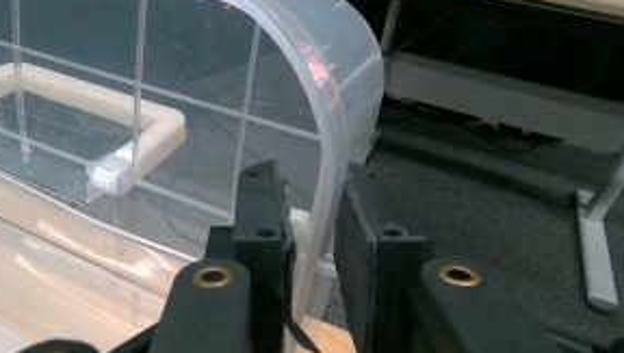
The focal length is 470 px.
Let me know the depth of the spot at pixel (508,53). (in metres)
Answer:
1.596
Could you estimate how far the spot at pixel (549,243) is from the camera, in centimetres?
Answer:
146.9
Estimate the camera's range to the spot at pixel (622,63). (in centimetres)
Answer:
143.9
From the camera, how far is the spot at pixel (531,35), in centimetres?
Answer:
156.0
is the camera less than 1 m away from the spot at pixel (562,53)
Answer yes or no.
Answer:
no
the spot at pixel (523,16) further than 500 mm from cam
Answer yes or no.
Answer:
yes
